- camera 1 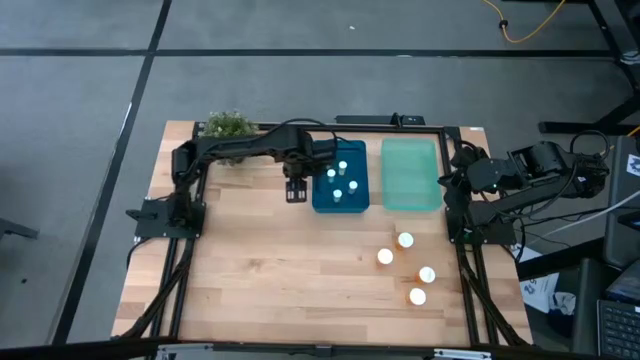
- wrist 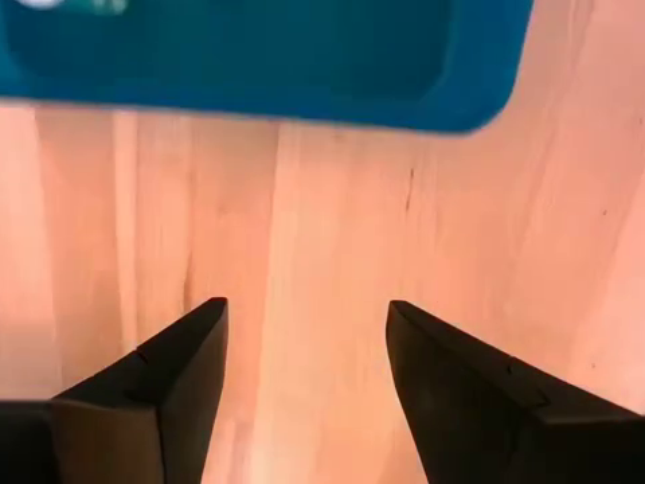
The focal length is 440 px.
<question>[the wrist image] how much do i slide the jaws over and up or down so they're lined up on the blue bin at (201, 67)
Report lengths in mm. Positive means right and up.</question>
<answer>(-47, 66)</answer>
